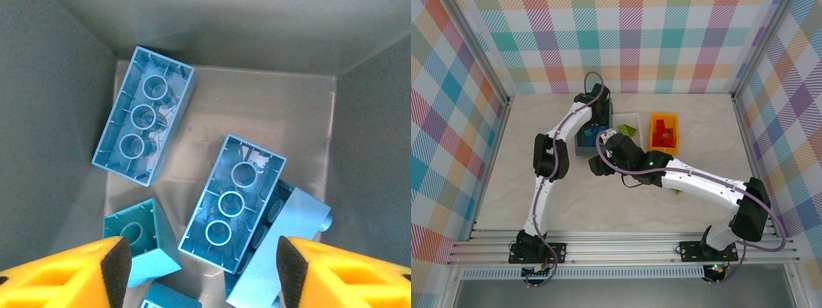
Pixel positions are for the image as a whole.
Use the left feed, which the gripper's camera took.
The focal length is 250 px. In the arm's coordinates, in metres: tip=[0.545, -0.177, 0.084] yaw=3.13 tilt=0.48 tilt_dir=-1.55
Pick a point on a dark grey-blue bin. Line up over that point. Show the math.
Dark grey-blue bin: at (58, 127)
Going straight down, the gripper lands at: (204, 226)
Offset right in the picture: about -0.058 m
Offset up in the picture: about 0.046 m
Picture right, in the arm's axes = (cos(yaw), sin(yaw)) = (cos(3.13), sin(3.13)) = (-1.000, 0.012)
Picture up, in the arm's axes = (-sin(yaw), cos(yaw)) = (-0.012, -1.000)
Move = offset right * picture right + offset up * picture up = -0.058 * (-1.000, 0.012) + 0.046 * (-0.012, -1.000) = (0.057, -0.047) m
New position = tip + move = (0.545, -0.177) + (0.057, -0.047) = (0.602, -0.224) m
Length of the move = sqrt(0.057^2 + (-0.047)^2) = 0.074 m
Lined up before moving (within 0.02 m)? 0.074 >= 0.02, so no
